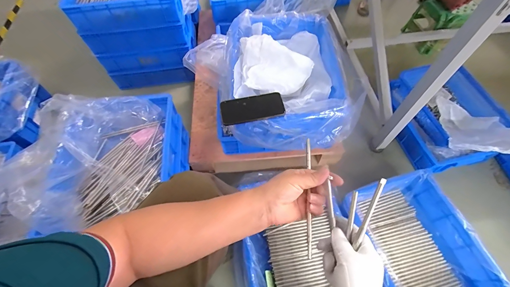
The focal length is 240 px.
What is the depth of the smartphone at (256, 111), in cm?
62.4
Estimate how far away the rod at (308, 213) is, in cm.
40.5
